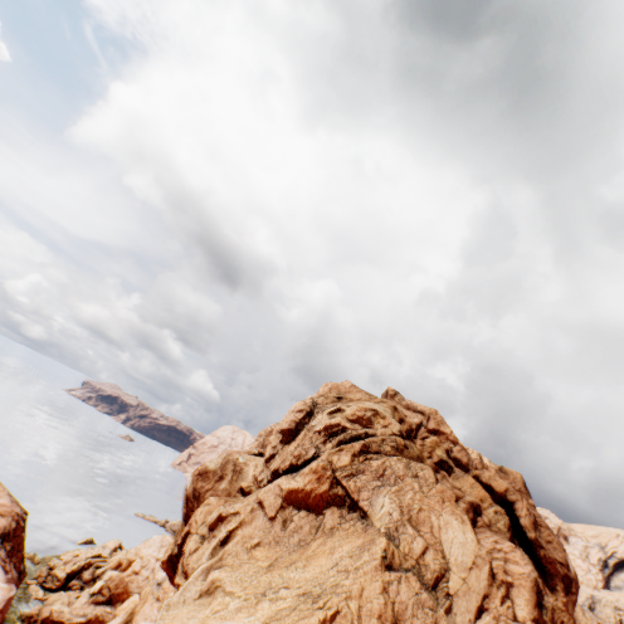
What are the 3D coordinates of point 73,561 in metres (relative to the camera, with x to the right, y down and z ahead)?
(-33.41, 36.45, 56.85)

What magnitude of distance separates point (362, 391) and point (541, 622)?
75.0 feet

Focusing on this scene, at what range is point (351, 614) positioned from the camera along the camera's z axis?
70.4 ft

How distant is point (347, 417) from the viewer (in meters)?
33.4

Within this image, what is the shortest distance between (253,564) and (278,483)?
224 inches

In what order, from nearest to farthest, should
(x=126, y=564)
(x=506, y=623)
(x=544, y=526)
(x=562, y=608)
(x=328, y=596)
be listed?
1. (x=328, y=596)
2. (x=506, y=623)
3. (x=562, y=608)
4. (x=544, y=526)
5. (x=126, y=564)

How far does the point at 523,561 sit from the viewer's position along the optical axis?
93.4 feet

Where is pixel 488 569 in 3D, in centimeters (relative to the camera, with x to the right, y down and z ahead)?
(1273, 1891, 2622)

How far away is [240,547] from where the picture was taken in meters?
26.6

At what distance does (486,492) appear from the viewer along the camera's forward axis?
33.7m

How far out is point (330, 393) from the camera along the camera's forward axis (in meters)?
38.5

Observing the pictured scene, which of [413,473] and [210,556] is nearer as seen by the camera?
[210,556]

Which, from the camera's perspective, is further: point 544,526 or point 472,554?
point 544,526

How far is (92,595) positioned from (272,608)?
39.5 metres

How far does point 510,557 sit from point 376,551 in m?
12.5

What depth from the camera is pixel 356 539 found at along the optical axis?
26.0 m

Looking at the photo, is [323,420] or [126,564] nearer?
[323,420]

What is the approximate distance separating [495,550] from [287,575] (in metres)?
16.5

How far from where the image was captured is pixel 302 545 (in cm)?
2679

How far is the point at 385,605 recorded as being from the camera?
2221 cm

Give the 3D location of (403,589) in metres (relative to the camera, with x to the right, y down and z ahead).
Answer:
(5.73, 17.69, 23.10)

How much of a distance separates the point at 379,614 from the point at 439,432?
18.1 metres

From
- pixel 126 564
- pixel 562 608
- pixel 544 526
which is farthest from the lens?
pixel 126 564
